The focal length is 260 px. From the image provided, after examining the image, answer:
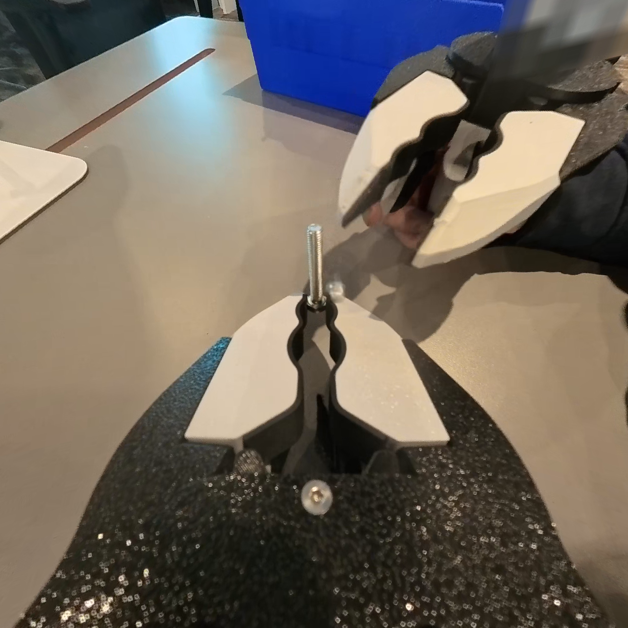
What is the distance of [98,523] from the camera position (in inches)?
1.94

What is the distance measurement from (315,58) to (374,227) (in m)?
0.235

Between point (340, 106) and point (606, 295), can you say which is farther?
point (340, 106)

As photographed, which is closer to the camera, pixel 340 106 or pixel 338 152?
pixel 338 152

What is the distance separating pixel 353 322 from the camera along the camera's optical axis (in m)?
0.104

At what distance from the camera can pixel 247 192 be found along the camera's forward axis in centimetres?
25.6

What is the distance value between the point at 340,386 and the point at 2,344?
0.781ft

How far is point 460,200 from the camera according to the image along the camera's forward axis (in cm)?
8.3

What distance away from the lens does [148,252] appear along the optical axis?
0.217 meters

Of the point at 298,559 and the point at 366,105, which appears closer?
the point at 298,559

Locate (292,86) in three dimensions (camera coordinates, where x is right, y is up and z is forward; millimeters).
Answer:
(-27, 296, 343)

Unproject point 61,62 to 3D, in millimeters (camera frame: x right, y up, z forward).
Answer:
(-603, 601, 630)

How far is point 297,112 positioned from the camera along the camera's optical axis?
1.106 ft

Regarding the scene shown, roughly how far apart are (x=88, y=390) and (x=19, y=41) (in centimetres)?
391.0

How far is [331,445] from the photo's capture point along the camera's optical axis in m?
0.144

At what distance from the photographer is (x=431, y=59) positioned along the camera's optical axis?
0.423 ft

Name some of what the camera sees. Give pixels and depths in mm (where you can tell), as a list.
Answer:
- grey table (153, 221): 236 mm
- blurred silver nut (334, 288)
- white board (34, 183): 260 mm
- blue bin (339, 51): 285 mm

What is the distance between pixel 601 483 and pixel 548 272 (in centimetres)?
13.9
